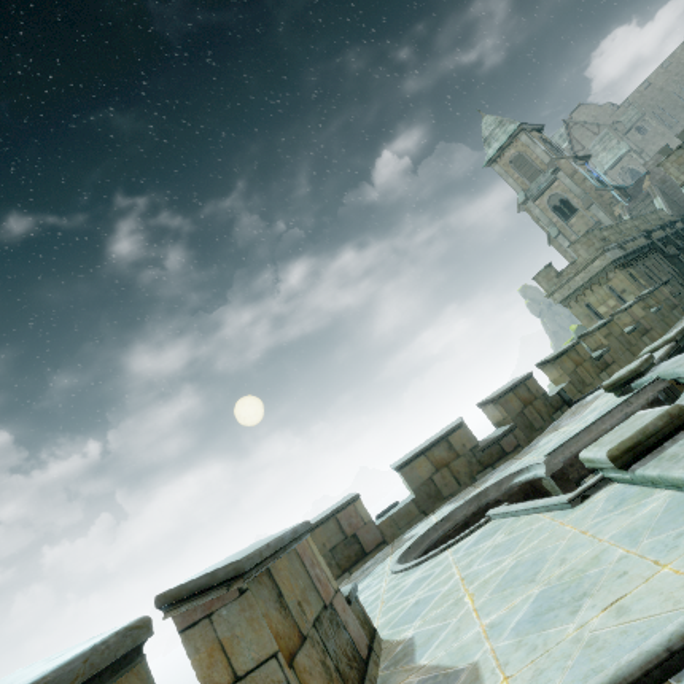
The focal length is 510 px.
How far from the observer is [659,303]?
25096 mm

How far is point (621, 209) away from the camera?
155 ft

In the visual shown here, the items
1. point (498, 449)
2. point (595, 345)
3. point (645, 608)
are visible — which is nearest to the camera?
point (645, 608)

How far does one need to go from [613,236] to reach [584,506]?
29.2 meters

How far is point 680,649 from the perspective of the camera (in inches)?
103

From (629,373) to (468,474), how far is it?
4.97 meters

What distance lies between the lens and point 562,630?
3678mm

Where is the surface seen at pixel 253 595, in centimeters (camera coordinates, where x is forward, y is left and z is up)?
(367, 62, -169)

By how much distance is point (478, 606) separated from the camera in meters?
5.15

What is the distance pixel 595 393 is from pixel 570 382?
1752mm

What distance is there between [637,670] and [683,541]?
144 cm

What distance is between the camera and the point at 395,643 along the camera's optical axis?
5.76m

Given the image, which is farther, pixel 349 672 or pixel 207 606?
pixel 349 672

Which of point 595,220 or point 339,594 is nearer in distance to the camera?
point 339,594

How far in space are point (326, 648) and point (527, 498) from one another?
772 cm

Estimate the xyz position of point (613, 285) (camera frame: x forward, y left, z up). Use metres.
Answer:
(28.86, -14.67, 3.32)

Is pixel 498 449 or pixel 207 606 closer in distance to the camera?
pixel 207 606

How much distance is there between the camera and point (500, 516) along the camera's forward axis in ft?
26.4

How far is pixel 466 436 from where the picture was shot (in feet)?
47.3

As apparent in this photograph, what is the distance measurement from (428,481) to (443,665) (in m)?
10.2

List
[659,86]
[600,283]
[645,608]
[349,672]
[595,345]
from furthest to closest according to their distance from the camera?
[659,86] → [600,283] → [595,345] → [349,672] → [645,608]

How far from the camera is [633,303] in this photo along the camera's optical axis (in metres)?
23.4

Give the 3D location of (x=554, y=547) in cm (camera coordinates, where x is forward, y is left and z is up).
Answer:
(529, -199, -190)
